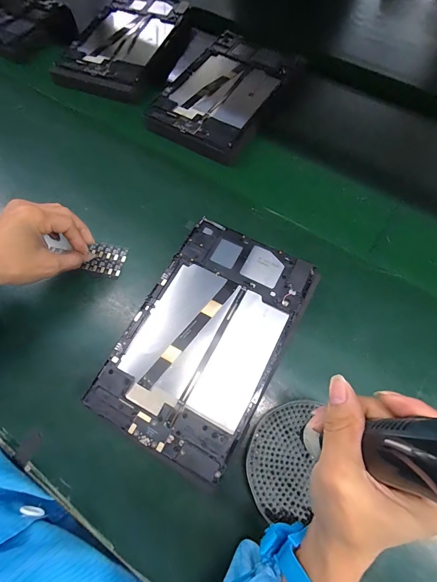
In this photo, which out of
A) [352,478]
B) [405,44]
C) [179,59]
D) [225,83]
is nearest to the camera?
[352,478]

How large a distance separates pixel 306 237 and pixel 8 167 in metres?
0.463

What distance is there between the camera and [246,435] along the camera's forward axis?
30.7 centimetres

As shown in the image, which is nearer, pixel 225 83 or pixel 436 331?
pixel 436 331

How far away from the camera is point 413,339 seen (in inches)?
12.89

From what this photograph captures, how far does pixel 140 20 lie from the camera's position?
1.790 ft

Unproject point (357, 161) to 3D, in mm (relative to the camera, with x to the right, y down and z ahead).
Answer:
(326, -304, 710)

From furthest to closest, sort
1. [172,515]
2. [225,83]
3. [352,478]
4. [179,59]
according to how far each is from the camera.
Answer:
[179,59] > [225,83] > [172,515] > [352,478]

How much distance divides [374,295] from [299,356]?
0.118 metres

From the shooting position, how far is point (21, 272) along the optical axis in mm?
292

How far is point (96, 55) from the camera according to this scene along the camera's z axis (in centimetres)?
49.8

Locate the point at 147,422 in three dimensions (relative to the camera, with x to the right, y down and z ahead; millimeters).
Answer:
(-67, 124, 286)

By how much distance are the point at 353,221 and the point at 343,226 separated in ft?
0.052

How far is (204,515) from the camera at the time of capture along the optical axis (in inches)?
11.36

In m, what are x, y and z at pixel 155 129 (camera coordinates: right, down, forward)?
(-0.095, -0.244, 0.457)

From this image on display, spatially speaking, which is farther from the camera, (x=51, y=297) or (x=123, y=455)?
(x=51, y=297)

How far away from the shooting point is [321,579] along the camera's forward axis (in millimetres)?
191

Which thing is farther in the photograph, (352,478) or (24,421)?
(24,421)

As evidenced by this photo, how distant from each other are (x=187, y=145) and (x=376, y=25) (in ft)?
1.929

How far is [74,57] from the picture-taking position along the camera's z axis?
0.504 meters

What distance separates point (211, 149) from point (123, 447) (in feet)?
1.259

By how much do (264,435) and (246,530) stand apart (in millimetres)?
81

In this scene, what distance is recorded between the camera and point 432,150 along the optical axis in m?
0.670
